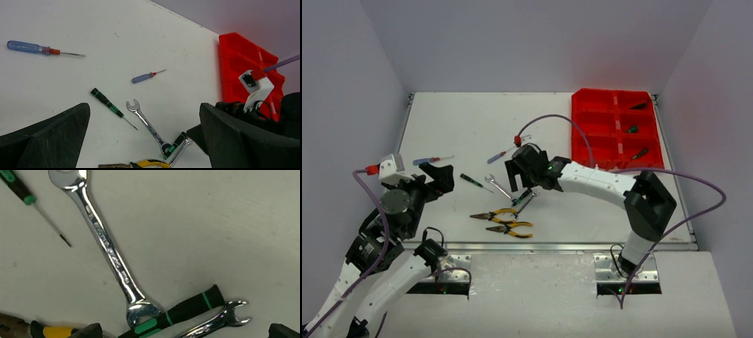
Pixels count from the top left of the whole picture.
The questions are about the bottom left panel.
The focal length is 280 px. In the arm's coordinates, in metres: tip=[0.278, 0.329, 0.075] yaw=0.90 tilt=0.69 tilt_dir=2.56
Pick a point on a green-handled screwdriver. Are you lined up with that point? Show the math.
Green-handled screwdriver: pixel (170, 315)
Where the gripper would land if lowered straight down: (191, 303)
Offset right in the picture: about -0.017 m
Offset up in the picture: about -0.009 m
Picture right, in the arm's axes = (cos(yaw), sin(yaw)) = (cos(0.90), sin(0.90)) = (0.622, 0.783)
Picture up, in the arm's axes = (-sin(yaw), cos(yaw)) = (-0.783, 0.622)
Move = offset right * picture right + offset up * picture up = -0.017 * (0.622, 0.783) + (-0.009) * (-0.783, 0.622) = (-0.004, -0.019) m
New position = tip + move = (0.278, 0.329) + (-0.004, -0.019) = (0.274, 0.310) m
Distance to move = sqrt((-0.004)^2 + (-0.019)^2) = 0.019 m
Lined up (within 0.02 m)? 0.019 < 0.02, so yes
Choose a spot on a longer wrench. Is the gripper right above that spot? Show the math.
Longer wrench: pixel (102, 239)
Where the gripper would land if lowered straight down: (191, 303)
Offset right in the picture: about -0.073 m
Offset up in the picture: about 0.052 m
Picture right, in the arm's axes = (cos(yaw), sin(yaw)) = (cos(0.90), sin(0.90)) = (0.622, 0.783)
Picture up, in the arm's axes = (-sin(yaw), cos(yaw)) = (-0.783, 0.622)
Move = offset right * picture right + offset up * picture up = -0.073 * (0.622, 0.783) + 0.052 * (-0.783, 0.622) = (-0.086, -0.025) m
New position = tip + move = (0.278, 0.329) + (-0.086, -0.025) = (0.192, 0.304) m
Distance to move = sqrt((-0.086)^2 + (-0.025)^2) = 0.090 m
Lined up (within 0.02 m)? 0.090 >= 0.02, so no
